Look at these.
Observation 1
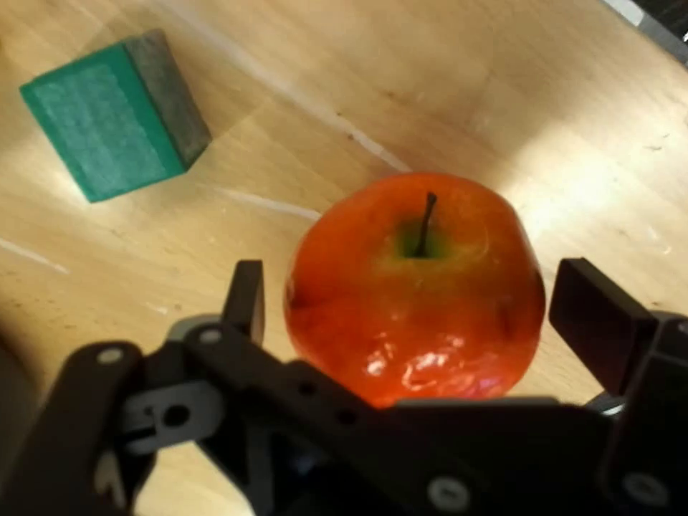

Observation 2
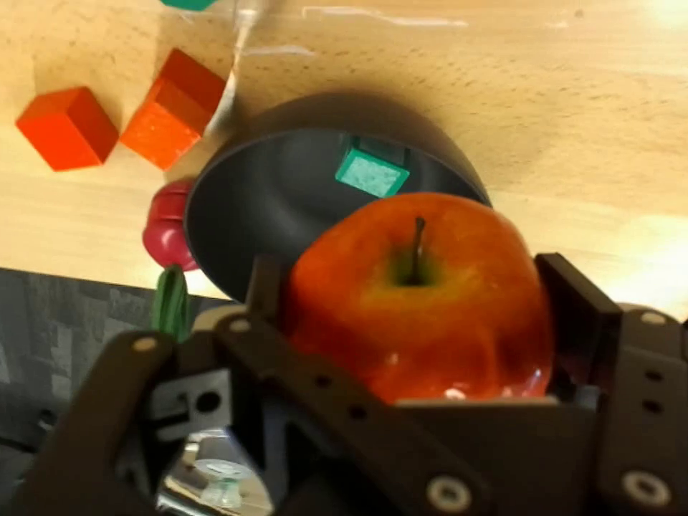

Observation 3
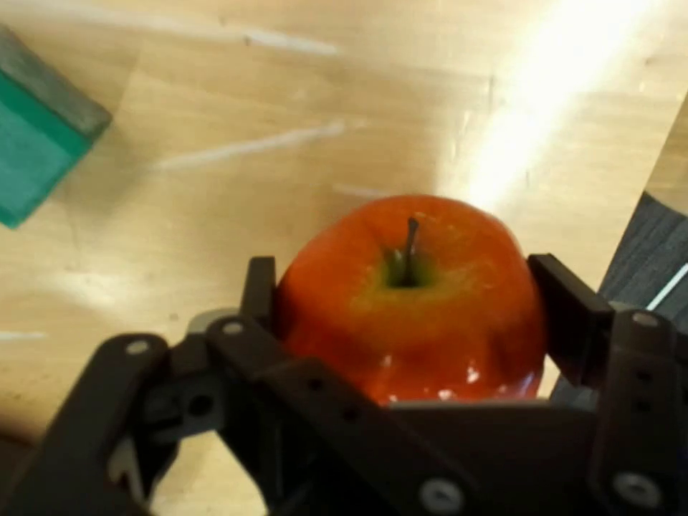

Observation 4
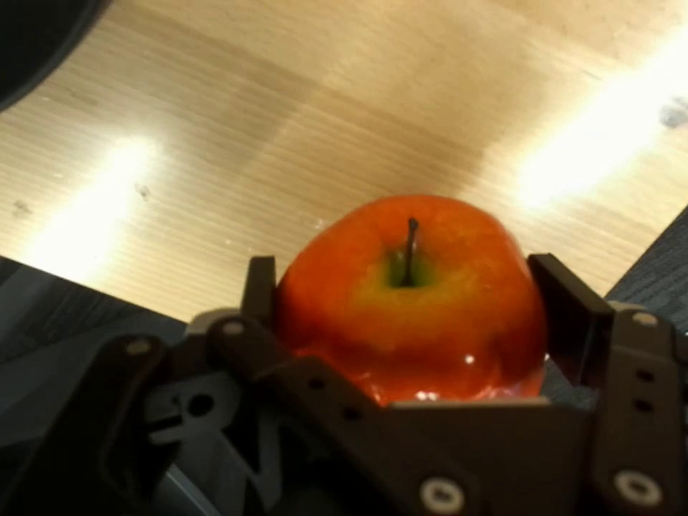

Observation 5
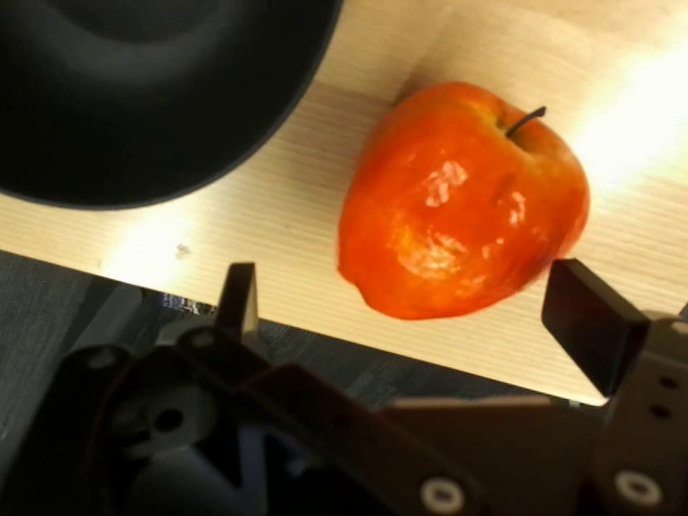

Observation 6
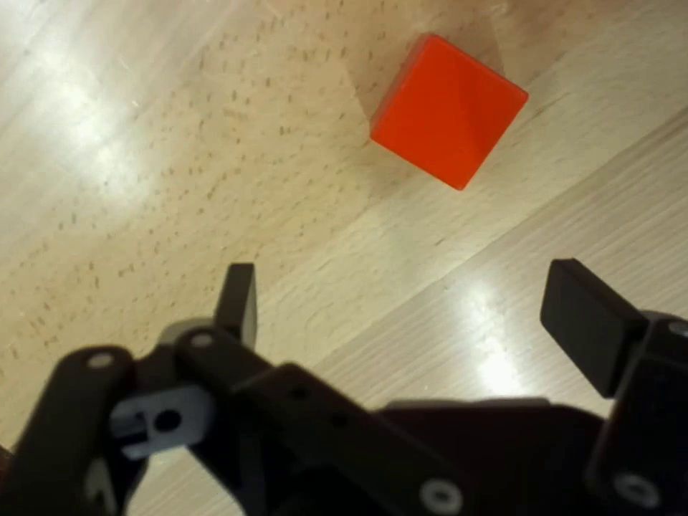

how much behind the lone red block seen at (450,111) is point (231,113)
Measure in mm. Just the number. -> 31
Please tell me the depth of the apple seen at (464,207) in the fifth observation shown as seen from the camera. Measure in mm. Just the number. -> 155
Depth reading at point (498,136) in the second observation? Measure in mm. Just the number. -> 298
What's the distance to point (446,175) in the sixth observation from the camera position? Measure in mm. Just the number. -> 177
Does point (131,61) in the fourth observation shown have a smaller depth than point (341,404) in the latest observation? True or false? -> false
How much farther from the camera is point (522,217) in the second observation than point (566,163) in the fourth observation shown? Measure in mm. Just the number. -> 155
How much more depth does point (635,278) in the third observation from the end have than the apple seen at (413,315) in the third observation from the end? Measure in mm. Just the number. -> 1111
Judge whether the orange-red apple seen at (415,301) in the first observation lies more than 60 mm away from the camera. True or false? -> true
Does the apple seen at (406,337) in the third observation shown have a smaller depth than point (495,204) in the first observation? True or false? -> true
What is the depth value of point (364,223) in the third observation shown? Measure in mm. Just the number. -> 147
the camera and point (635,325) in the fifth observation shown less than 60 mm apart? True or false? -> false
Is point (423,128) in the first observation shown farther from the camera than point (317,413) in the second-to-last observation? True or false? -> true
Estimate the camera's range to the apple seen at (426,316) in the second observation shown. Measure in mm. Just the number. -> 125
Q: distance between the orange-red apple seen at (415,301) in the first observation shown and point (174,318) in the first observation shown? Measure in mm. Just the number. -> 136
